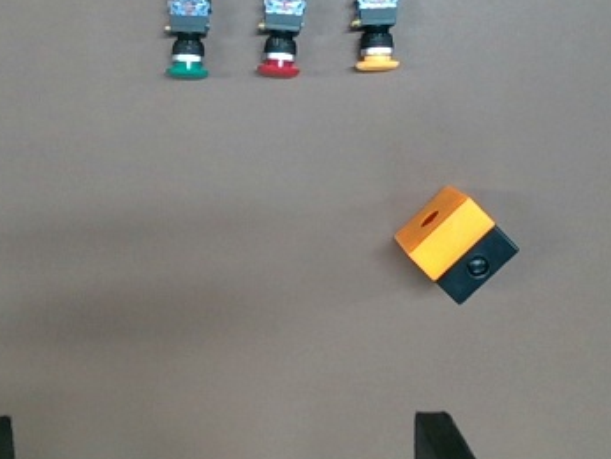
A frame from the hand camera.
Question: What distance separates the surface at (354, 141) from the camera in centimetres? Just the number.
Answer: 65

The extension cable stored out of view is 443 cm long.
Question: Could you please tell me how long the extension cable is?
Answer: 443 cm

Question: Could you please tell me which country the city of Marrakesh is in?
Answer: Morocco

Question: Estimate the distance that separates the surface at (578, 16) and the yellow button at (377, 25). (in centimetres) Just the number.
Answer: 19

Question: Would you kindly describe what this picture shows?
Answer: Three push buttons with green, red and yellow caps are lined up at the top of a plain grey-brown surface, with a yellow and black box to the right and dark gripper fingers at the bottom edge.

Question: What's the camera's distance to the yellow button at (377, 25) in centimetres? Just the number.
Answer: 60

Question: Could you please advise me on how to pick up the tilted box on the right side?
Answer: Turn the gripper to line up with two opposite sides of the box, then grasp it gently but firmly.

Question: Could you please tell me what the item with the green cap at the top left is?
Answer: A green push button

